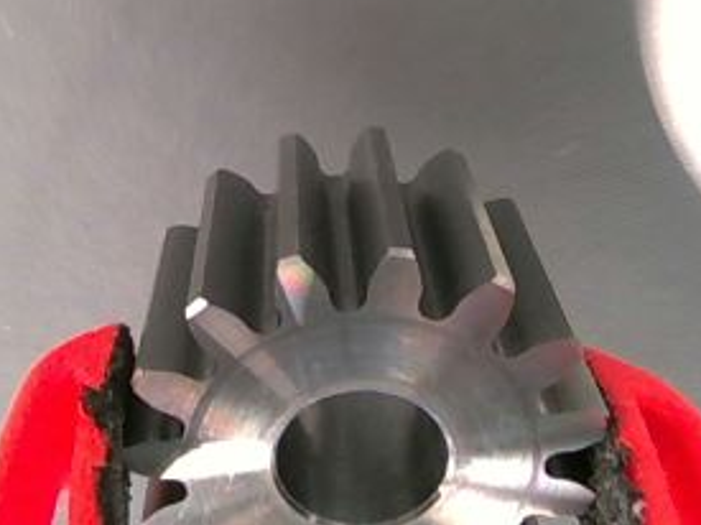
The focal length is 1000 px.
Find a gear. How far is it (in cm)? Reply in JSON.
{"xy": [373, 391], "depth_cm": 8.7}
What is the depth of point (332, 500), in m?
0.088
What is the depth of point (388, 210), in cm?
8.7
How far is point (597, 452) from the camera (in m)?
0.084
